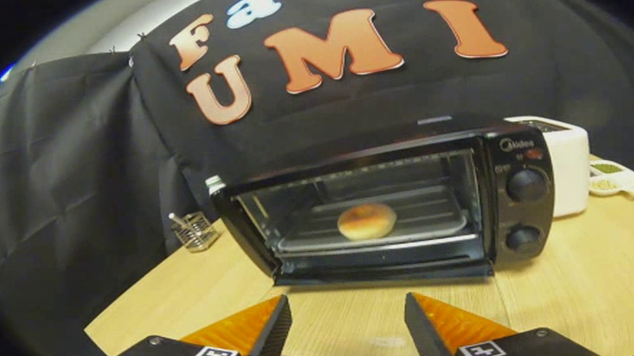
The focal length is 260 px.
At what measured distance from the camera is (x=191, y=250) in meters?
0.705

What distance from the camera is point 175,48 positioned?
807 mm

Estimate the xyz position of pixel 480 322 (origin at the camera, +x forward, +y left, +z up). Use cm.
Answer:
(8.3, -7.2, -7.2)

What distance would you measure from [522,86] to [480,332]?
2.443 feet

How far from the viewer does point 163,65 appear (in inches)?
33.91

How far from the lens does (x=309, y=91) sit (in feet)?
2.456

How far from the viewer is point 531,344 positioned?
5.0 centimetres

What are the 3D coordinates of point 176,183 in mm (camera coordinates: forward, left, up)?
(1130, 666, -12)

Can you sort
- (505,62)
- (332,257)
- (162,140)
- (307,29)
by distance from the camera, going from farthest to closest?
(162,140) → (307,29) → (505,62) → (332,257)

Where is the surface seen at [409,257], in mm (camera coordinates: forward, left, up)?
(253, -97, -94)

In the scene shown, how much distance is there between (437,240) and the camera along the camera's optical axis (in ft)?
0.777

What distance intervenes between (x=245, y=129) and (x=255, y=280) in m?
0.643

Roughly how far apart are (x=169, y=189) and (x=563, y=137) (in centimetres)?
134.2

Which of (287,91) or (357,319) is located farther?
(287,91)

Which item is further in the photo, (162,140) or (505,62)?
(162,140)

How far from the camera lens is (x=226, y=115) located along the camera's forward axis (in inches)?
35.19

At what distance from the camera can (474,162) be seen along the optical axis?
0.192 metres

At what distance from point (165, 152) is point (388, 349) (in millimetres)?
1216

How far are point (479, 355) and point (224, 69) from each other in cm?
96.7

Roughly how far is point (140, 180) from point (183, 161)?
0.231m

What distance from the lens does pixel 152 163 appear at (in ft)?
3.400

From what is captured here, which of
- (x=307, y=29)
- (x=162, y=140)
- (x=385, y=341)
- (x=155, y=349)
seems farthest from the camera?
(x=162, y=140)

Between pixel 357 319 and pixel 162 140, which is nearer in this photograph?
pixel 357 319
